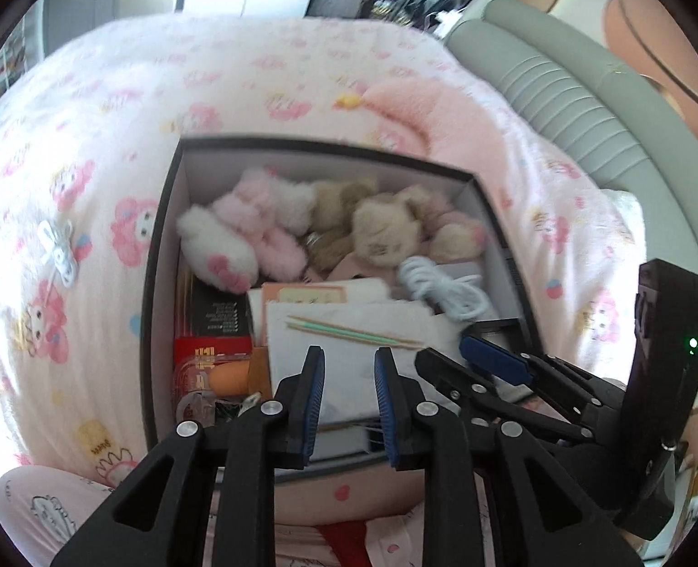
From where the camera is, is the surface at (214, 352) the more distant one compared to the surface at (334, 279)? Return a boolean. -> False
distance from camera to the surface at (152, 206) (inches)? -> About 9.5in.
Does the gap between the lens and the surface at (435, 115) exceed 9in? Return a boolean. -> True
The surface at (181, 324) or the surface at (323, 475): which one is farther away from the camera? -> The surface at (181, 324) is deeper.
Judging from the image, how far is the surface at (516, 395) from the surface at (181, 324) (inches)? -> Approximately 10.3in.
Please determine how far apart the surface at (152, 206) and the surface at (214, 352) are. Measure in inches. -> 7.4in
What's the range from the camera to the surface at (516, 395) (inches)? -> Somewhere near 7.0in.
